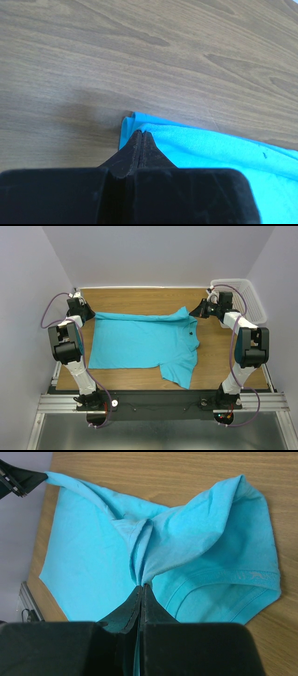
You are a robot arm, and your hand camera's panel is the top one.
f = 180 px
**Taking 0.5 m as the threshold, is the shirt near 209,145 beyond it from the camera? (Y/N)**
N

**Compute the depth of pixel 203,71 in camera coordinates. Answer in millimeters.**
approximately 227 mm

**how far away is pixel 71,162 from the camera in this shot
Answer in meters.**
approximately 0.172 m

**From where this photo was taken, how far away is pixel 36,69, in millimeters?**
approximately 162 mm

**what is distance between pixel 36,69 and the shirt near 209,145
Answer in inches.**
approximately 7.6 in

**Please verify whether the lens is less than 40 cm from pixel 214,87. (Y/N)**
Y

